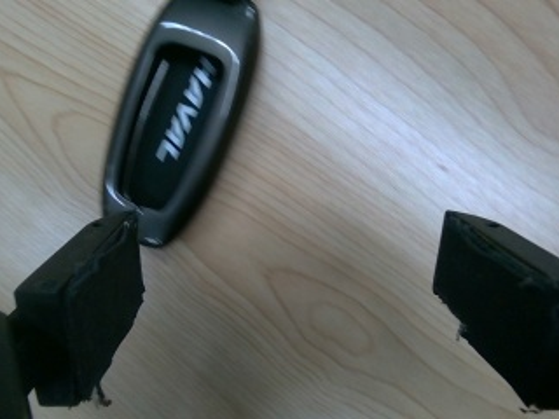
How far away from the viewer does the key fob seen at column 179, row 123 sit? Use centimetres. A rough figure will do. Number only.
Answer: 13
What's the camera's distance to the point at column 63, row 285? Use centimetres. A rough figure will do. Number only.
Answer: 6
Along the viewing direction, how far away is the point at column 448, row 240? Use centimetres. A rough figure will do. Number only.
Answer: 9
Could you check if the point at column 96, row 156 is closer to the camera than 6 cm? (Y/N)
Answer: N
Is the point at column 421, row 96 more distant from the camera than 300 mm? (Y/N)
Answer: N
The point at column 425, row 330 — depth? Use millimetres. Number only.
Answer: 137
